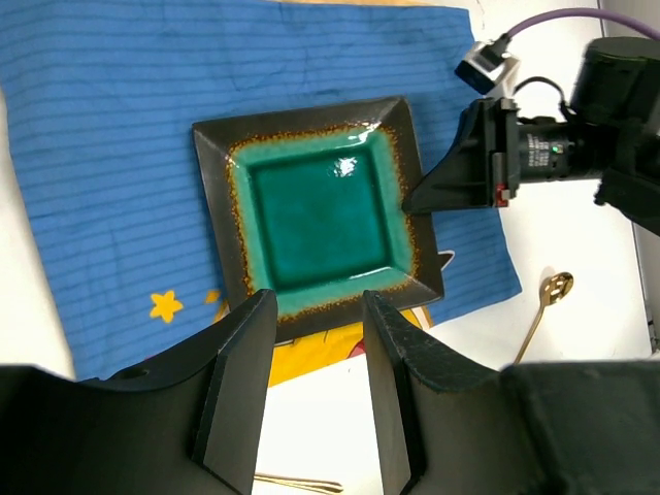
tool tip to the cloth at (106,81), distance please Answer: About 28.7 cm straight-line.
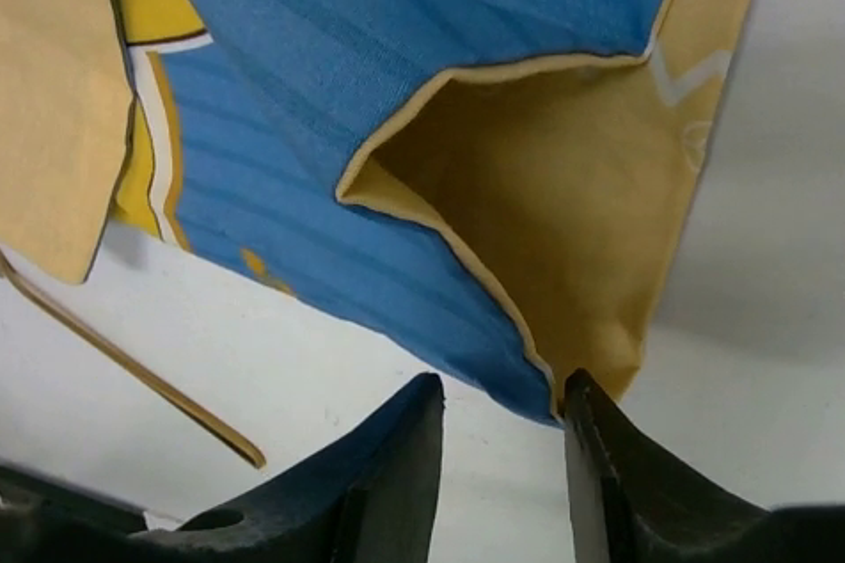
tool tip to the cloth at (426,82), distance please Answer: About 7.0 cm straight-line.
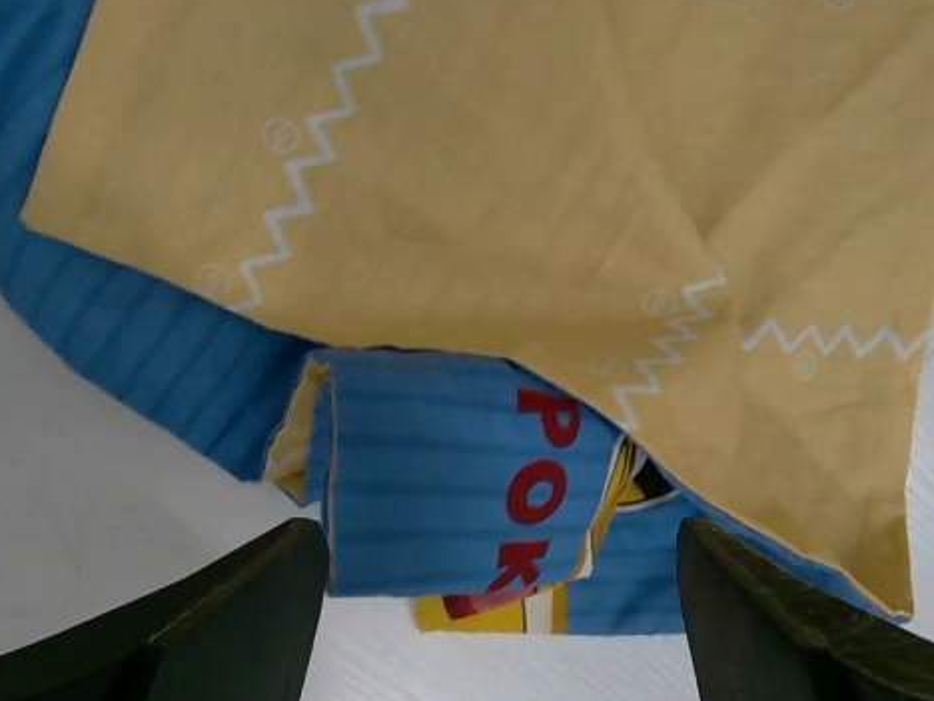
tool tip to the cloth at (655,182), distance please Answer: About 16.0 cm straight-line.
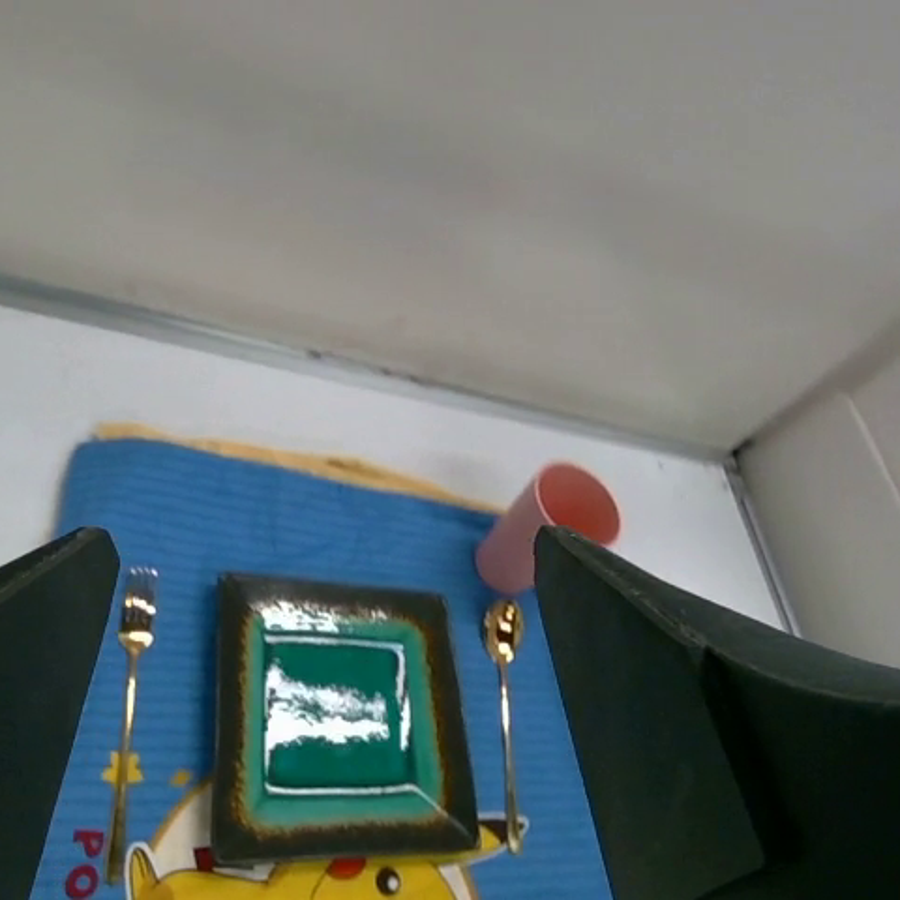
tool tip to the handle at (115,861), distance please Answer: About 42.8 cm straight-line.
